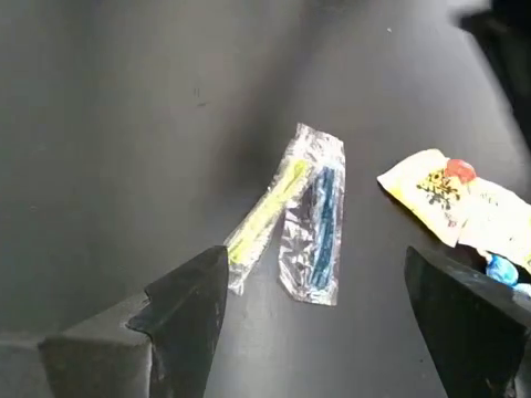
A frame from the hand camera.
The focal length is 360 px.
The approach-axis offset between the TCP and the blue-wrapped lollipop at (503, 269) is 14 cm.
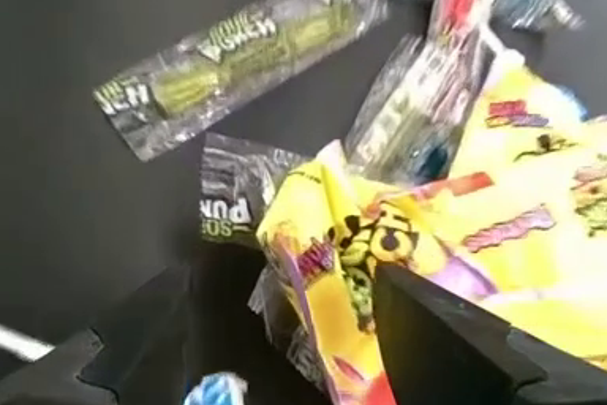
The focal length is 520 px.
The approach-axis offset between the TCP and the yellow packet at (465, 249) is 3 cm.
